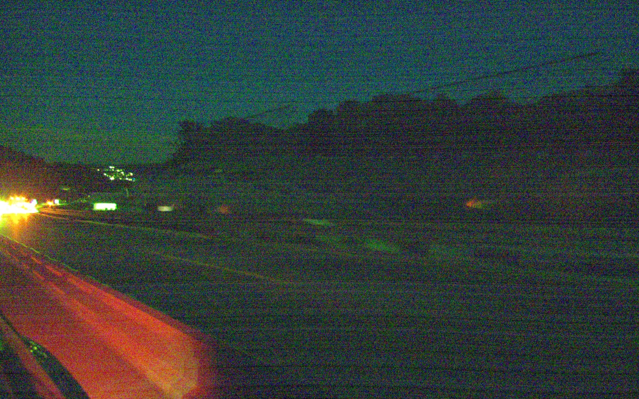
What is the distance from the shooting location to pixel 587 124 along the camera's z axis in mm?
72030

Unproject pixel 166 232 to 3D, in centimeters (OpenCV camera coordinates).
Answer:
(-785, 177, 1760)

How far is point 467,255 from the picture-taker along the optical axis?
8336mm

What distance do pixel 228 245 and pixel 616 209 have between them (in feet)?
181

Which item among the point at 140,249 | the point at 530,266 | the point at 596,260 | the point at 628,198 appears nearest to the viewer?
the point at 530,266

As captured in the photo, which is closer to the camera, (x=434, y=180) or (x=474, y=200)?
(x=474, y=200)

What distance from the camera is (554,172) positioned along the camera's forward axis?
5985 cm

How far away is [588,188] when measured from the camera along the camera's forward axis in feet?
163

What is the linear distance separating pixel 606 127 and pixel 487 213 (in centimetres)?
4441

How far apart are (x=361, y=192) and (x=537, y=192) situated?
33712 millimetres

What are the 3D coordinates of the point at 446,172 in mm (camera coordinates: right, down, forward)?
(30067, -5790, 75752)

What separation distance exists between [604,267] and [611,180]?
56.4m

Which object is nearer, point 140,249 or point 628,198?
point 140,249

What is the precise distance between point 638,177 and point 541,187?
11.5 metres

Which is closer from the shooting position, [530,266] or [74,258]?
[530,266]

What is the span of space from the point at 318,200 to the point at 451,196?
27.9 meters

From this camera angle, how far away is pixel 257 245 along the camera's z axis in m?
11.7

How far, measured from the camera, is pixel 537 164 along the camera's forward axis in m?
63.2

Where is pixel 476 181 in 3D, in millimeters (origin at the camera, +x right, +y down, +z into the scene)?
(30672, -3130, 62982)

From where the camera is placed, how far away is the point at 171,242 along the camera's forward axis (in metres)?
13.1

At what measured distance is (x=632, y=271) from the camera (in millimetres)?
6224

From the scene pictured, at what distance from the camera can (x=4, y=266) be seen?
26.6 ft

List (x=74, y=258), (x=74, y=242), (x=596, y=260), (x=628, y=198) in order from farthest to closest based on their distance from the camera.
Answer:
1. (x=628, y=198)
2. (x=74, y=242)
3. (x=74, y=258)
4. (x=596, y=260)
